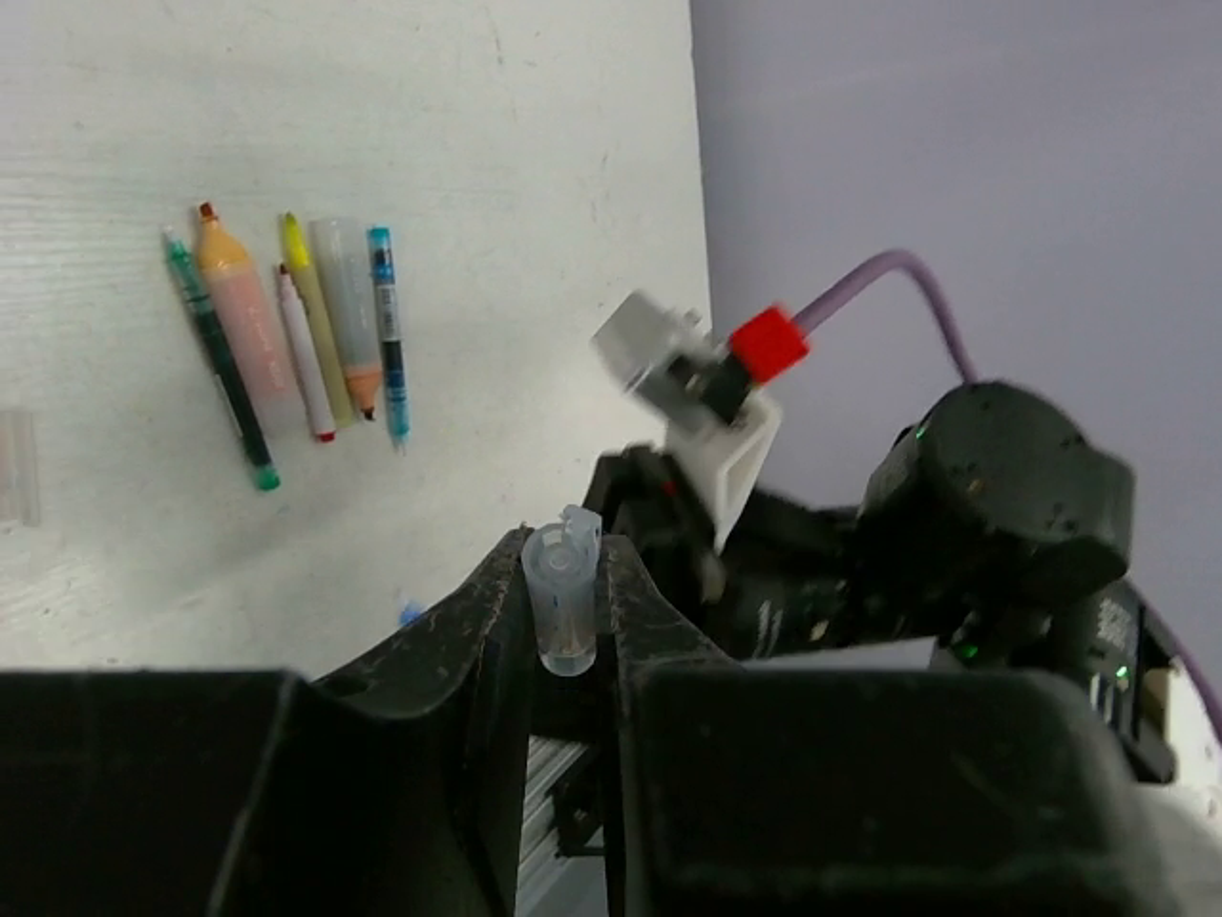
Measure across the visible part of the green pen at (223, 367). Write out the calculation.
True span ≈ 12.2 cm
Opposite edges: (168, 227), (272, 490)
Apparent span = √((272 - 168)² + (490 - 227)²) = 283 px
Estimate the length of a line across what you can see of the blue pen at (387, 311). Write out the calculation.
True span ≈ 12.2 cm
Opposite edges: (378, 226), (402, 450)
Apparent span = √((402 - 378)² + (450 - 226)²) = 225 px
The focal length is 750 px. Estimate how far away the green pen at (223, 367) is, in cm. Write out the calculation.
Depth = focal length × true span / apparent span = 750 × 12.2 / 283 = 32.3 cm
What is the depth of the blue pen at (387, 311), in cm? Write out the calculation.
Depth = focal length × true span / apparent span = 750 × 12.2 / 225 = 40.7 cm
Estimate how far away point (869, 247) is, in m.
0.69
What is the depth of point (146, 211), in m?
0.30
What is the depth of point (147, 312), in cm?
30.8
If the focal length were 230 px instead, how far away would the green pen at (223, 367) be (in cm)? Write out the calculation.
Depth = focal length × true span / apparent span = 230 × 12.2 / 283 = 9.9 cm
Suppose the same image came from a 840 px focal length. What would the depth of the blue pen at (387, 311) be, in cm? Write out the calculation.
Depth = focal length × true span / apparent span = 840 × 12.2 / 225 = 45.5 cm
